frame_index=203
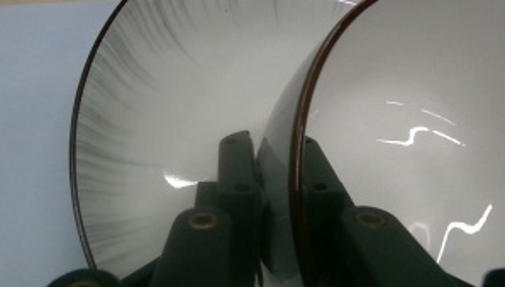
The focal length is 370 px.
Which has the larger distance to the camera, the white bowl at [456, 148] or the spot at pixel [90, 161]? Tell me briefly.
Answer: The white bowl at [456, 148], I'd say.
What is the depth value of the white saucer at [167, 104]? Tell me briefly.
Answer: About 13.0 cm from the camera.
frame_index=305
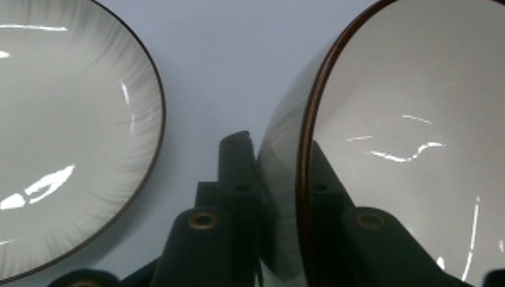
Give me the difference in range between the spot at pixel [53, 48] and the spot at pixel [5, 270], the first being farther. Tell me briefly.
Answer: Estimated 6.7 cm.
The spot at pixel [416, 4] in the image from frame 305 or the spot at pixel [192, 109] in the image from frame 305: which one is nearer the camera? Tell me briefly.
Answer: That would be the spot at pixel [416, 4] in the image from frame 305.
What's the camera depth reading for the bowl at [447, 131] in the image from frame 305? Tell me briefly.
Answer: Its depth is about 12.8 cm.
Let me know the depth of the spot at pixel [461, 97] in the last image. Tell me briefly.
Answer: I'd say 12.0 cm.
